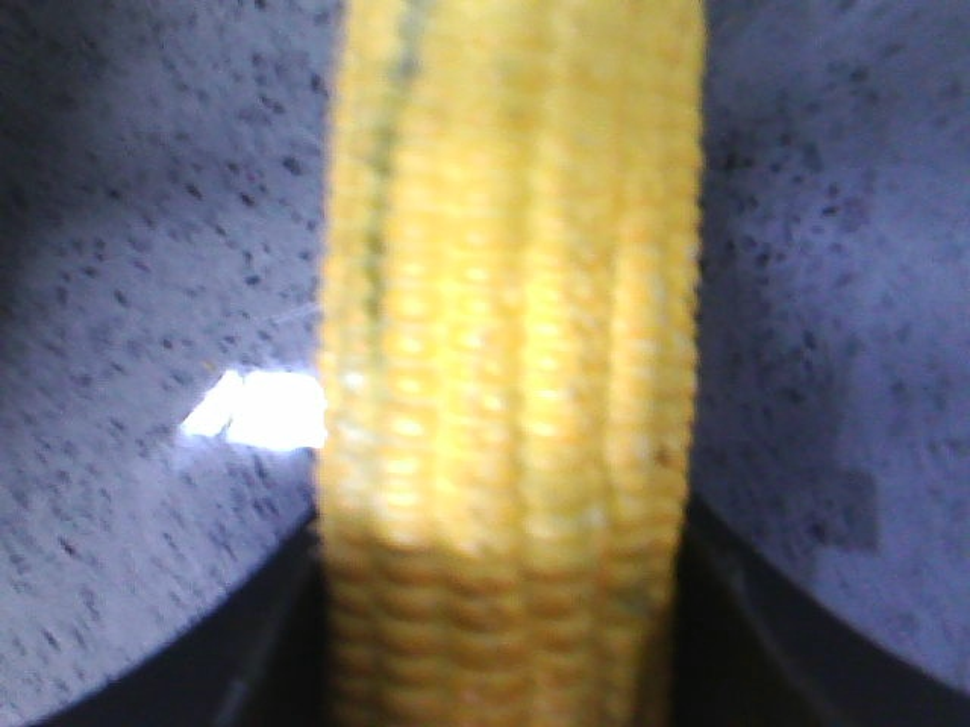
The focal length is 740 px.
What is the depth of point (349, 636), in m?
0.087
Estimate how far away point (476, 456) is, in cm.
8.2
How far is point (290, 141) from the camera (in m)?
0.128
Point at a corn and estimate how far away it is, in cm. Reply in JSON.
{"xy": [510, 271], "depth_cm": 8.1}
